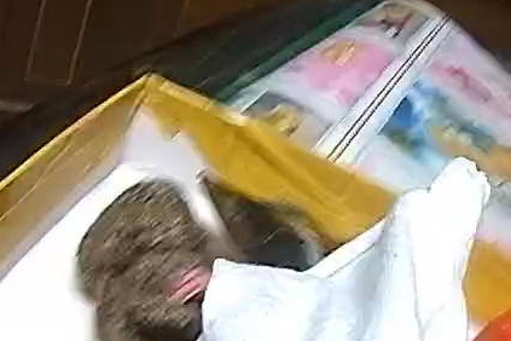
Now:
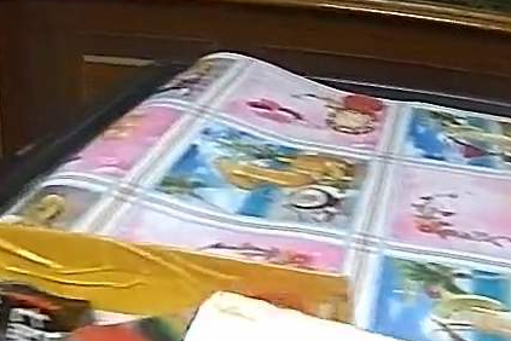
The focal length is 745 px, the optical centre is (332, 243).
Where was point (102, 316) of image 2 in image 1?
hidden
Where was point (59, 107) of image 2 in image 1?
out of view
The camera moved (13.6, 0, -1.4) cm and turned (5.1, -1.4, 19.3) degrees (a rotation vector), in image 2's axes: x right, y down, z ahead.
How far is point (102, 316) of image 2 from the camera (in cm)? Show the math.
Same point in image 1: hidden, so can't triangulate
Depth: about 32.9 cm
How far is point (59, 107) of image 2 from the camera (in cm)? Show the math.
Same point in image 1: out of view, so can't triangulate
Depth: about 150.3 cm
